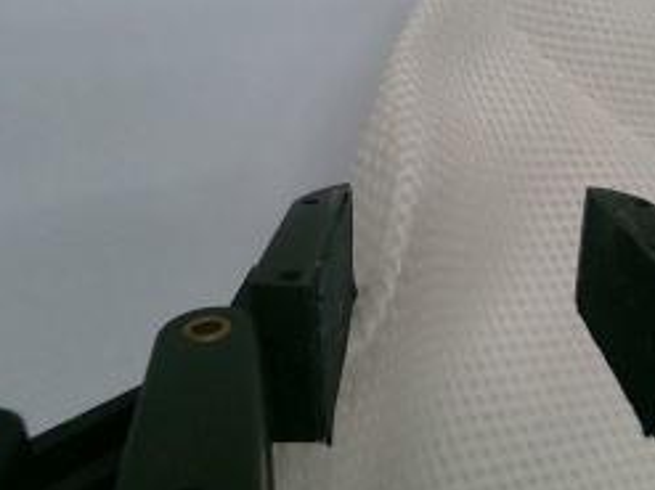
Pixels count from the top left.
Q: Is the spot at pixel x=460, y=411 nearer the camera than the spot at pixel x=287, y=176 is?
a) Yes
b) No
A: a) Yes
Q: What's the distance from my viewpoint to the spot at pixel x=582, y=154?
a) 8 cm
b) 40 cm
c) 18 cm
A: c) 18 cm
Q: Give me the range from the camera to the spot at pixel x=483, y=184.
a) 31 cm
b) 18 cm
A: b) 18 cm
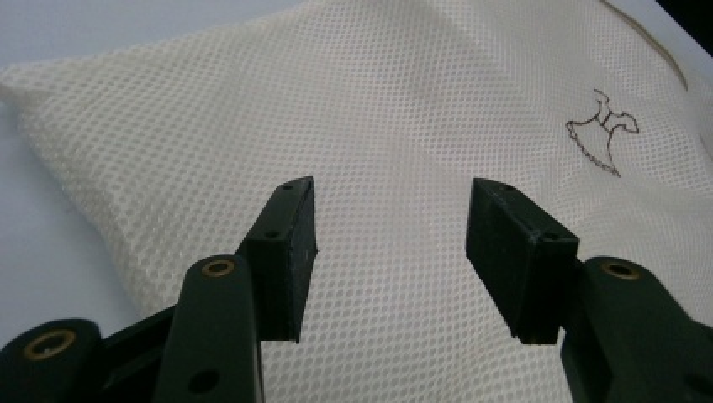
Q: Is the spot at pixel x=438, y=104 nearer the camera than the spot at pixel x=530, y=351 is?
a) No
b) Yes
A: a) No
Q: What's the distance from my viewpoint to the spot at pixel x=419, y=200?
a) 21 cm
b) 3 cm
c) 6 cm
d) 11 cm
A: a) 21 cm
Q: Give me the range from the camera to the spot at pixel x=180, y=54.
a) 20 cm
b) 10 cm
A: a) 20 cm
